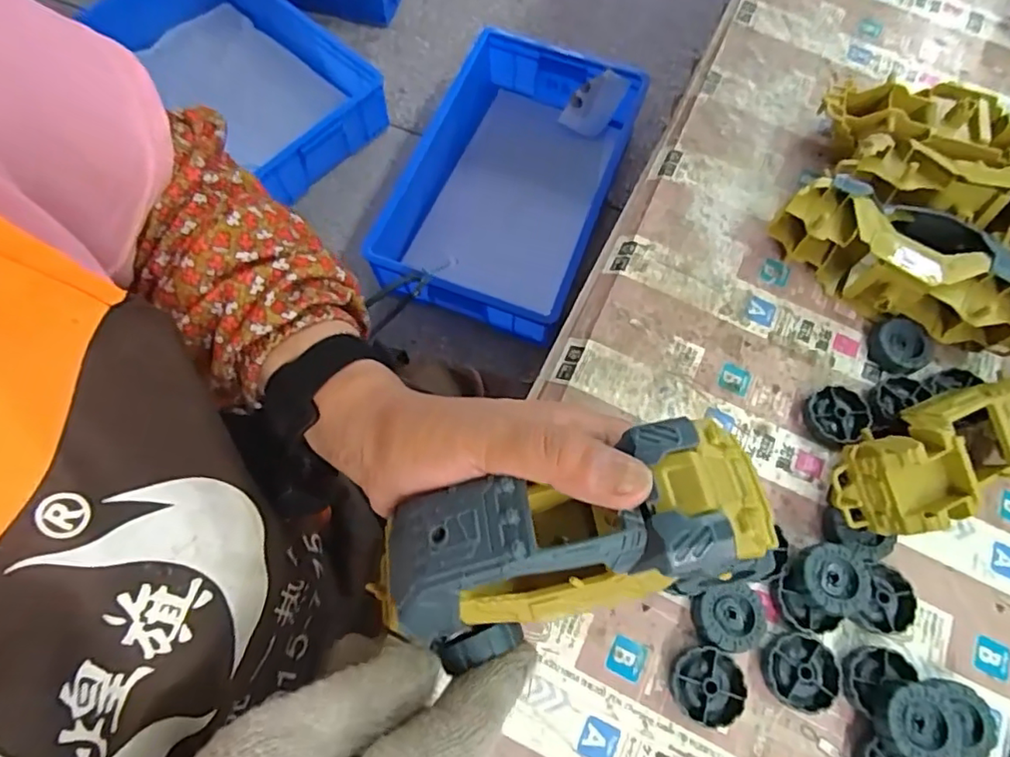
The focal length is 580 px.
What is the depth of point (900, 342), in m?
0.393
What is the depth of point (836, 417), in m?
0.376
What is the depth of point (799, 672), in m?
0.319
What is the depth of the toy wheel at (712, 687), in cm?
32.0
